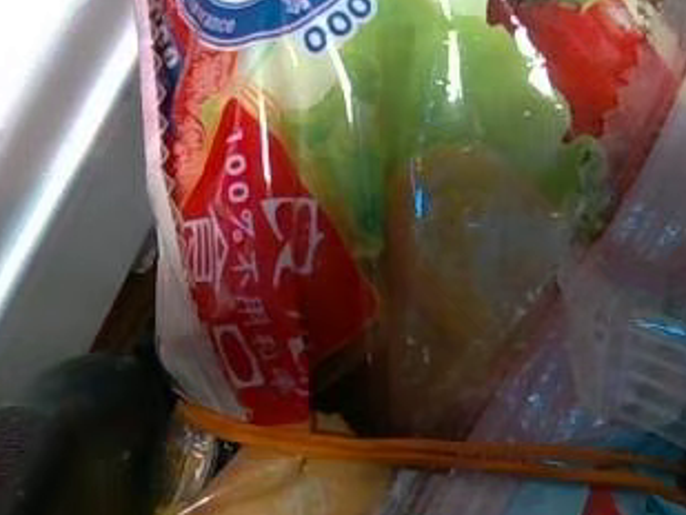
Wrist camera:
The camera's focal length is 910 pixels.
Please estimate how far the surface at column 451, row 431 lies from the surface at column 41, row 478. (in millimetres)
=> About 35 millimetres
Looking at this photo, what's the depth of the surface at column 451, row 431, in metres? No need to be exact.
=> About 0.08 metres
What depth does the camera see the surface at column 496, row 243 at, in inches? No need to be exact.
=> About 3 inches
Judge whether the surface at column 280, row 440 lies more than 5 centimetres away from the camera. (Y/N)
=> Y
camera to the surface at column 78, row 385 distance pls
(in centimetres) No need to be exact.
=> About 8 centimetres
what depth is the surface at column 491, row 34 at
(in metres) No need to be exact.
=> About 0.07 metres
